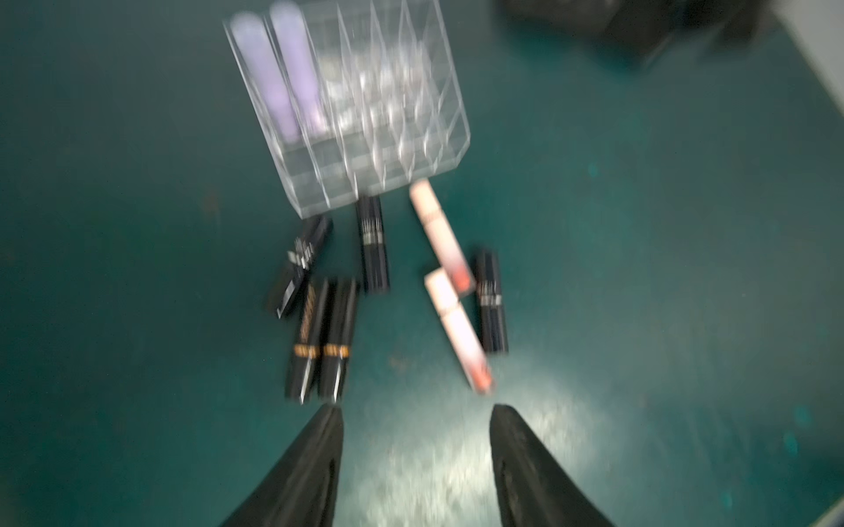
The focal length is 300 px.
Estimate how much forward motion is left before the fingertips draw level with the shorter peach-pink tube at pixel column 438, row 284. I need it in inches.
5.2 in along the approach axis.

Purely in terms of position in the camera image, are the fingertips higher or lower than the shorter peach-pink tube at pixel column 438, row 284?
In the camera image, the fingertips appear lower than the shorter peach-pink tube at pixel column 438, row 284.

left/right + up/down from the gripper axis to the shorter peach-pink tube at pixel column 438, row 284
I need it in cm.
It's 1.6 cm right and 3.4 cm down in the gripper's frame.

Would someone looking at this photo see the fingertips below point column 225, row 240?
Yes.

